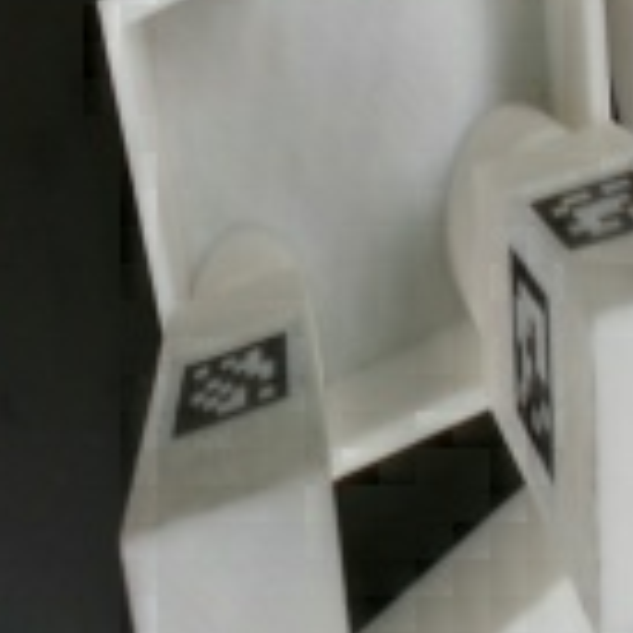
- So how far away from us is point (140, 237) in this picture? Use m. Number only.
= 0.186
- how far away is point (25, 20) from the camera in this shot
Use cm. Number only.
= 17.5
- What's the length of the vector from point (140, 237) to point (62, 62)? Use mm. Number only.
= 30
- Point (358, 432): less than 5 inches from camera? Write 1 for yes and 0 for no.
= 0
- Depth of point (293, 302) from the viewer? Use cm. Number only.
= 14.9
